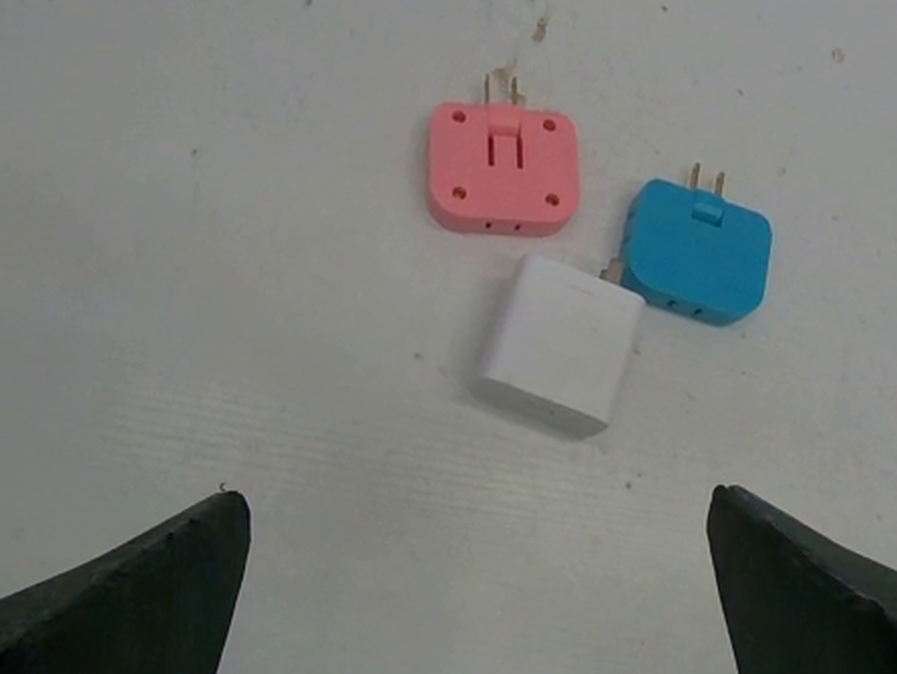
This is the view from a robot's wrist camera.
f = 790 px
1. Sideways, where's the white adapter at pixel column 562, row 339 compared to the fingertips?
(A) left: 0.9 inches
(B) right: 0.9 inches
(B)
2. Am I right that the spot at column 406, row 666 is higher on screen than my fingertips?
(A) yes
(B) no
(B)
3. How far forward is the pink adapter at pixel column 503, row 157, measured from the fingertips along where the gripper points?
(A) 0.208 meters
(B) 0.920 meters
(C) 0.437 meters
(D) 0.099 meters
(A)
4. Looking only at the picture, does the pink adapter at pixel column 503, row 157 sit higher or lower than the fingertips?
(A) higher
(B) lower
(A)
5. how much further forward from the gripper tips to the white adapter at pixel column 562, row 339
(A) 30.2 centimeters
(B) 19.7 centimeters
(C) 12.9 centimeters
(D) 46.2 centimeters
(C)
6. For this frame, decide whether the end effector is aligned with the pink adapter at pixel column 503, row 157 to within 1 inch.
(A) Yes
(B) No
(B)
